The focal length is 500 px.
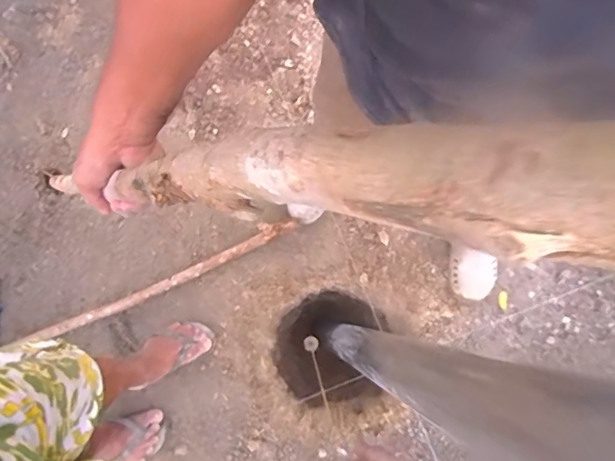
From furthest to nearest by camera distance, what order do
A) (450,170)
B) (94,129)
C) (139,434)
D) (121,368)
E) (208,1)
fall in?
(139,434)
(121,368)
(94,129)
(208,1)
(450,170)

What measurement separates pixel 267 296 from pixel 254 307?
0.04 meters

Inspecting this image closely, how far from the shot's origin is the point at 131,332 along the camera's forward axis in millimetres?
1261

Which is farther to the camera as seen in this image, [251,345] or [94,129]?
[251,345]

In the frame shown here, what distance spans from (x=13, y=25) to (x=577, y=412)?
1771 mm

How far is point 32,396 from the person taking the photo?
1.954ft

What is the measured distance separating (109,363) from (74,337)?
0.29m

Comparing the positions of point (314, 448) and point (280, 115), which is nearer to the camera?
point (314, 448)

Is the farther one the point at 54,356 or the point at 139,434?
the point at 139,434

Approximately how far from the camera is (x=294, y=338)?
187.4 cm

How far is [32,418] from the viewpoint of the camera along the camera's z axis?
567mm

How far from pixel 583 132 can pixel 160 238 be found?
1.30 metres

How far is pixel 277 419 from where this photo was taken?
3.881ft

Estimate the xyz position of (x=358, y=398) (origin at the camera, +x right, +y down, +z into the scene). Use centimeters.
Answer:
(13.9, 46.4, 139.1)

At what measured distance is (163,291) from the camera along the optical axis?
127.5 centimetres

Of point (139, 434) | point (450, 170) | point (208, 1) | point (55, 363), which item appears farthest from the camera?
point (139, 434)

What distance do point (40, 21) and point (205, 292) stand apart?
100.2 cm

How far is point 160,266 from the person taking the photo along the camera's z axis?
1.30 metres

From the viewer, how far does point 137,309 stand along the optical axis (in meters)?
1.29

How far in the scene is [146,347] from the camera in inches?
48.27

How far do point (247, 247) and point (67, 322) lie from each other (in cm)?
48.0

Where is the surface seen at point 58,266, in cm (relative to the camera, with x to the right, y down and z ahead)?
(-66.3, 9.5, 131.4)

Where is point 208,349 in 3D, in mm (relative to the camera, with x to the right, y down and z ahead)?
(-240, 288, 1209)
